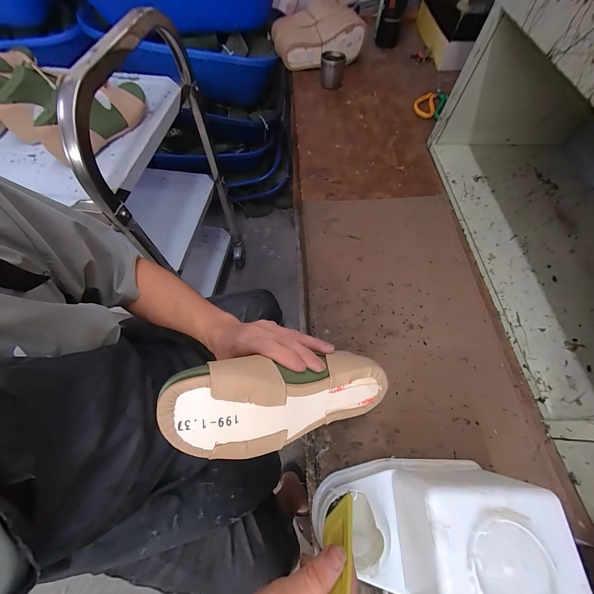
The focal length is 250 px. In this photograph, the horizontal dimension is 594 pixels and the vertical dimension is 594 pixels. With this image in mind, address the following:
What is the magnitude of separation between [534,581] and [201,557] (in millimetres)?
430

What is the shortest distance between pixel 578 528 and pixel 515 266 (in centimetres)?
34.7

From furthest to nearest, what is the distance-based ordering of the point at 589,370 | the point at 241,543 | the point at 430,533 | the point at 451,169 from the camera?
the point at 451,169, the point at 241,543, the point at 589,370, the point at 430,533

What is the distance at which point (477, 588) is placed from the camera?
0.596 feet

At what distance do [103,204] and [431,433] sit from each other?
0.609m

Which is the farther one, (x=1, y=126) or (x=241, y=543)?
(x=1, y=126)

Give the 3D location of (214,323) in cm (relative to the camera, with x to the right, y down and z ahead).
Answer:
(-10.9, 3.5, 33.2)

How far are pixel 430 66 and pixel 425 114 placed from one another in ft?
0.740

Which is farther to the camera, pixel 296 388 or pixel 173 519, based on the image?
pixel 173 519

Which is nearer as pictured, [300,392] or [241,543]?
[300,392]

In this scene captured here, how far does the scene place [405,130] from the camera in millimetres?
584

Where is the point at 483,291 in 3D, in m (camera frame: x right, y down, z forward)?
(0.309, -0.009, 0.414)

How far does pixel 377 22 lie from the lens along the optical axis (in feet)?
2.428

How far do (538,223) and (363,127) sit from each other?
1.412 ft

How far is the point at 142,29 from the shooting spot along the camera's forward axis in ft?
2.384

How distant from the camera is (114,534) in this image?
14.04 inches

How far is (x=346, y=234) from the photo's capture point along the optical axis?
1.513ft

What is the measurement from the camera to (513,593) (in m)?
0.182

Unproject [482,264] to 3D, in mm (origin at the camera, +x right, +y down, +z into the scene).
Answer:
(318, -57, 430)

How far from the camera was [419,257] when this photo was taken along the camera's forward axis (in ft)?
1.445

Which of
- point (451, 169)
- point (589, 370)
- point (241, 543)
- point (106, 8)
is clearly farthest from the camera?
point (106, 8)

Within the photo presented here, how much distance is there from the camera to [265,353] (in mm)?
243

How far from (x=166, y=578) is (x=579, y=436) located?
1.954 feet
